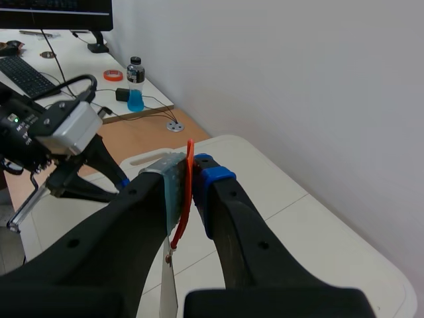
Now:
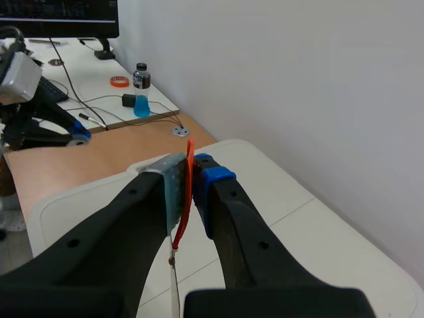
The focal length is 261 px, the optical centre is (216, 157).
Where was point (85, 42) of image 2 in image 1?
[78, 35]
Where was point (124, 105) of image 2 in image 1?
[117, 99]
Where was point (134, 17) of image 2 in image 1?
[129, 10]
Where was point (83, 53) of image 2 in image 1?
[75, 46]
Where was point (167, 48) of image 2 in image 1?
[162, 42]
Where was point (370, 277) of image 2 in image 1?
[360, 272]
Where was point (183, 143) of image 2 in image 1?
[178, 138]
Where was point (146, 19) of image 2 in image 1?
[141, 12]
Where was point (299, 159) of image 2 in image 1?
[293, 156]
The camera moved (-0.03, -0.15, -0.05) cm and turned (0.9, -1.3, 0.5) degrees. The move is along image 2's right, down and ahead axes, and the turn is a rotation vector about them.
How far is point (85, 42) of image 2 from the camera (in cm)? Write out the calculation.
Same point in image 1: (78, 35)
Lens distortion: small
Corrected for the turn = (78, 35) rotated by (-0.9, 1.3, -0.5) degrees = (85, 42)
Shift in x = 85 − 85 = 0 px, too small to triangulate
Depth by eye ≈ 163.8 cm
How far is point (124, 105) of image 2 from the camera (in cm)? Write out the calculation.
Same point in image 1: (117, 99)
Lens distortion: small
Corrected for the turn = (117, 99) rotated by (-0.9, 1.3, -0.5) degrees = (124, 105)
Shift in x = 124 − 124 = 0 px, too small to triangulate
Depth by eye ≈ 113.8 cm
